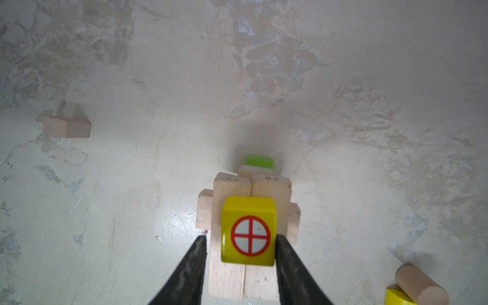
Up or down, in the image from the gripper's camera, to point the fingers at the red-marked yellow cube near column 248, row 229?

In the camera picture, the jaws need to travel toward the red-marked yellow cube near column 248, row 229 by going up.

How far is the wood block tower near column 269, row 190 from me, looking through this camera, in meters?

From the viewpoint of this photo, the wood block tower near column 269, row 190 is 0.107 meters away.

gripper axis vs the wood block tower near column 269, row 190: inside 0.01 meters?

no

